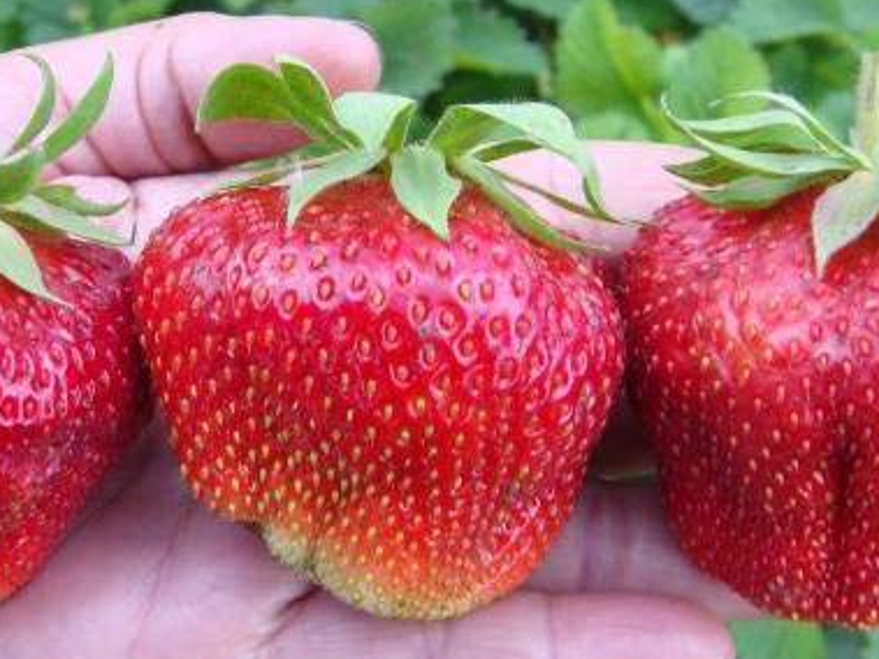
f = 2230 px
[request] What is the longest dimension of the strawberry calyx at (397,149)? No need to be exact.
[reply] 6cm
[request] Range to the strawberry calyx at (397,149)? No need to be exact.
[reply] 29cm
